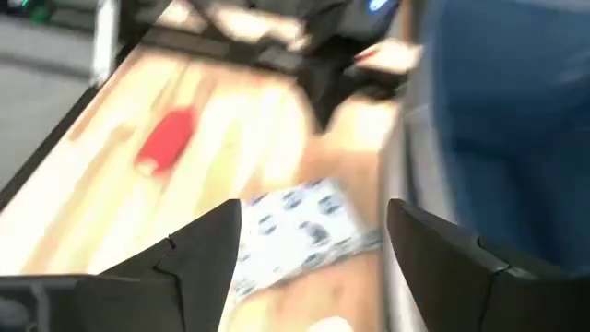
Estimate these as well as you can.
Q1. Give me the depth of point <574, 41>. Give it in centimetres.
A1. 32.7

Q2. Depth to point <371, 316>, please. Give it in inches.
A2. 14.7

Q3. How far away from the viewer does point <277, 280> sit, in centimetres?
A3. 38.3

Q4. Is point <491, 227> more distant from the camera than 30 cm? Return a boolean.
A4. true

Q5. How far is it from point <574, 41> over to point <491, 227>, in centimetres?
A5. 24.7

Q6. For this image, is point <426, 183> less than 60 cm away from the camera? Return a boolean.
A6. true

